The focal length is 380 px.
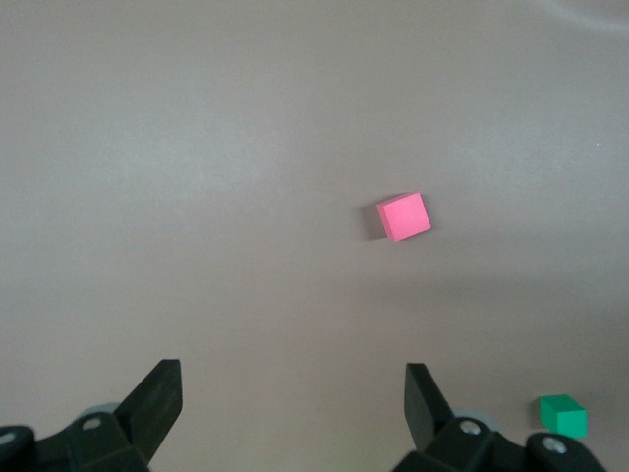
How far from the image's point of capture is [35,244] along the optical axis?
2.112ft

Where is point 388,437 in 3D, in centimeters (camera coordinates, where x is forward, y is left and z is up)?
(69.6, -13.1, -36.2)

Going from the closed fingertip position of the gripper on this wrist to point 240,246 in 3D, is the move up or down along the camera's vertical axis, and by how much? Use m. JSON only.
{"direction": "up", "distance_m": 0.052}

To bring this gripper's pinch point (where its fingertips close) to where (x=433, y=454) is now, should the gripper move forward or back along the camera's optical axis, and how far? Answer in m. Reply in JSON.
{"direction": "back", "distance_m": 0.070}

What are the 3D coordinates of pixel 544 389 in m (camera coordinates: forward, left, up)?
(0.686, -0.413, -0.272)

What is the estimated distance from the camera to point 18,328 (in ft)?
2.17

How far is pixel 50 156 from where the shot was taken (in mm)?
625

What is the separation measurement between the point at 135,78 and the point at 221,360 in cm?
49.4

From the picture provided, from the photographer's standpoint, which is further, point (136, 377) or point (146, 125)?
point (136, 377)

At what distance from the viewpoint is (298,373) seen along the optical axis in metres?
0.68

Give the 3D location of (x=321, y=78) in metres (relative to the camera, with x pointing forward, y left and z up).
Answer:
(0.612, -0.007, 0.261)

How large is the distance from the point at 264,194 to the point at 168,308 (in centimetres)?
26.1

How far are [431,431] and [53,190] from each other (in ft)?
2.35

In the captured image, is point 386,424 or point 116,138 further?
point 386,424

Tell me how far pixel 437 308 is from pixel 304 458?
14.63 inches

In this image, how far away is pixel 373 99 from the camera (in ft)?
2.02

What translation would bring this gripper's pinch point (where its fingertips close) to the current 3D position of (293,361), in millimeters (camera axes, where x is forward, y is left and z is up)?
(510, 33, -152)

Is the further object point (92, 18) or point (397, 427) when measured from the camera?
point (397, 427)

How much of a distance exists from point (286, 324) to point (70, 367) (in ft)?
1.30

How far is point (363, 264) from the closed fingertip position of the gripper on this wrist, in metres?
0.50

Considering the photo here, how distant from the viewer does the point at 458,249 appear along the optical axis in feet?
2.13

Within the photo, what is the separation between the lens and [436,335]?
26.39 inches

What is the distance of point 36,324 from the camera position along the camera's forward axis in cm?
66.2

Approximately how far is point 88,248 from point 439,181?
23.81 inches

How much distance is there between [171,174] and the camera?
63.0 cm
